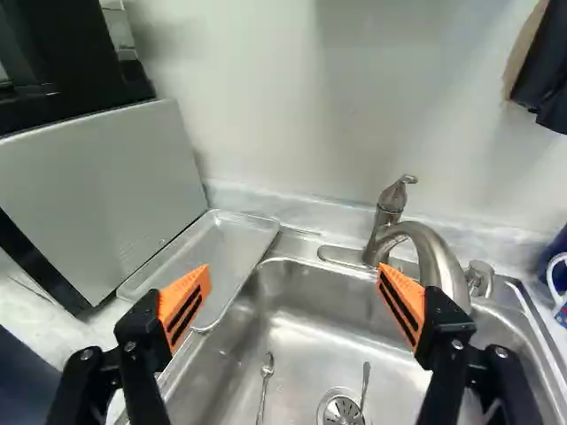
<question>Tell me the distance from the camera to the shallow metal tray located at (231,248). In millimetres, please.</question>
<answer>About 544 mm.</answer>
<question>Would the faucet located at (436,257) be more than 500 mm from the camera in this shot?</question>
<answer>No.</answer>
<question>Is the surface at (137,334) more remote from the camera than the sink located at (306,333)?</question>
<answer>No.</answer>
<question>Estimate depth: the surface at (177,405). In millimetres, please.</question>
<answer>About 322 mm.</answer>
